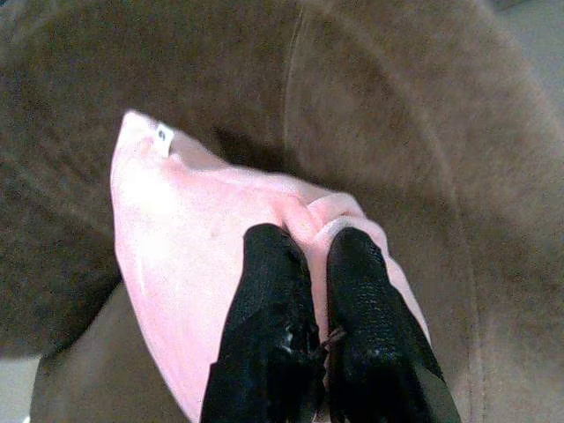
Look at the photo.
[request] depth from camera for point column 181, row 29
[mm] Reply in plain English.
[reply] The depth of point column 181, row 29 is 299 millimetres.
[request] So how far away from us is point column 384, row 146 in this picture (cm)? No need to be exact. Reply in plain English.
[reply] Along the camera's viewing axis, point column 384, row 146 is 22 centimetres out.
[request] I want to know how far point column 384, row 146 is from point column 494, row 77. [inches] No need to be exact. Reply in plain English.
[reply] Point column 384, row 146 and point column 494, row 77 sit about 3 inches from each other.
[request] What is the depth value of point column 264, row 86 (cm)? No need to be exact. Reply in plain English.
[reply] In this image, the depth of point column 264, row 86 is roughly 28 centimetres.
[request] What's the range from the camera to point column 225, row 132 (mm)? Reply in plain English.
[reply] The camera is separated from point column 225, row 132 by 323 millimetres.
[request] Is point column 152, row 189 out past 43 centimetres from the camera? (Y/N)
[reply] N.
